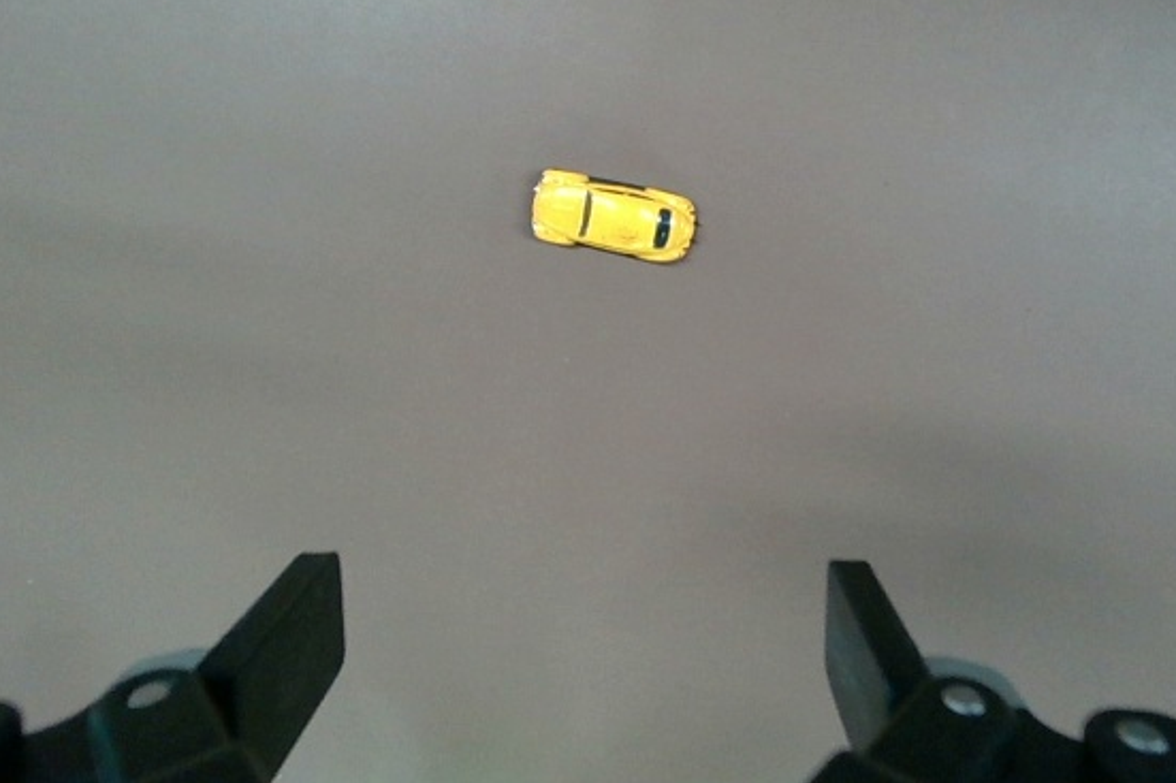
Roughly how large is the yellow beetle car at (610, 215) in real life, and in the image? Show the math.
True span ≈ 10.5 cm
Edge pixels: (535, 202), (695, 231)
Span in the image = √((695 - 535)² + (231 - 202)²) = 163 px
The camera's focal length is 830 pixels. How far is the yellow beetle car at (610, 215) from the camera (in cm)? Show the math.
Distance from the camera = focal length · true span / span in the image = 830 · 10.5 / 163 = 53.5 cm
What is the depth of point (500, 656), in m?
0.608
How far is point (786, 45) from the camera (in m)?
0.542
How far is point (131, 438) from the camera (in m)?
0.600
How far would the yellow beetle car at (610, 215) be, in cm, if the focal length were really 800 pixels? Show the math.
Distance from the camera = focal length · true span / span in the image = 800 · 10.5 / 163 = 51.5 cm
